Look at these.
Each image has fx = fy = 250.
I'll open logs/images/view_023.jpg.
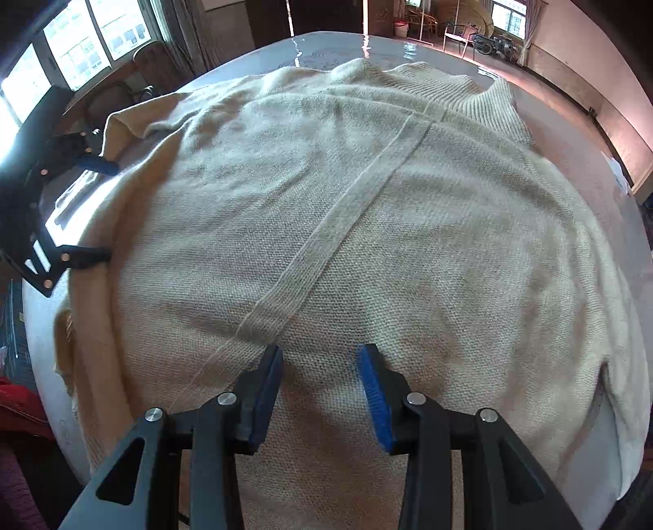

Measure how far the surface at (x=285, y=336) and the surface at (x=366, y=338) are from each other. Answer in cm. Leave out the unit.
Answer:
4.0
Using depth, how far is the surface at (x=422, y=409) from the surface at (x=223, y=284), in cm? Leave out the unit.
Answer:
11.7
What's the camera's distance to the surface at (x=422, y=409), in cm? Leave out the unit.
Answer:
6.6
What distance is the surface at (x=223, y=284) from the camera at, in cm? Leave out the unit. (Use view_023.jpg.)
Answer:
13.5
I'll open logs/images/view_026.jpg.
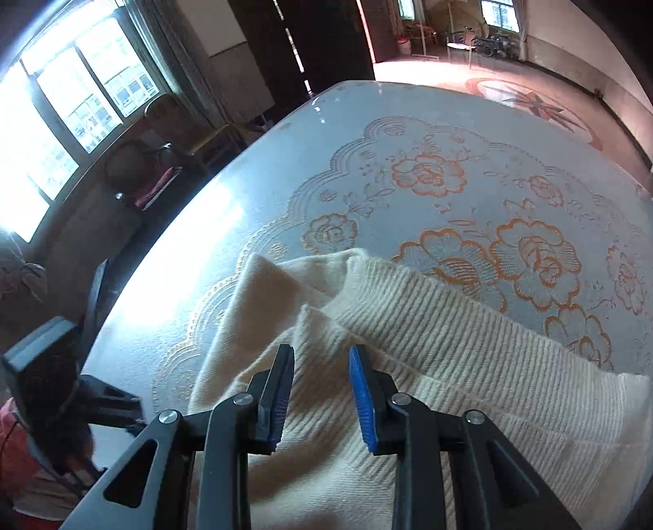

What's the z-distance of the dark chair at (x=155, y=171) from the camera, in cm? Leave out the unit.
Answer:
150.1
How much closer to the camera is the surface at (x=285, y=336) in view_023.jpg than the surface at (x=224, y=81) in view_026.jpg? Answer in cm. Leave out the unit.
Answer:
151.9
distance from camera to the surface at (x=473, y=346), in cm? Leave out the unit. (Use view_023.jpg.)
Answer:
10.7
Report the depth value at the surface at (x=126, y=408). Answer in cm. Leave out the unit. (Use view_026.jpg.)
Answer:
13.7
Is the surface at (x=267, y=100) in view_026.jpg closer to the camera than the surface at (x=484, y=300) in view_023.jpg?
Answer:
No.
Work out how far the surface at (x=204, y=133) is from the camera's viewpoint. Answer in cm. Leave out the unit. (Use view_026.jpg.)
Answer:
167.9
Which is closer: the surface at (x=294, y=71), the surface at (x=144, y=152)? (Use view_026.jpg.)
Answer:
surface at (x=144, y=152)
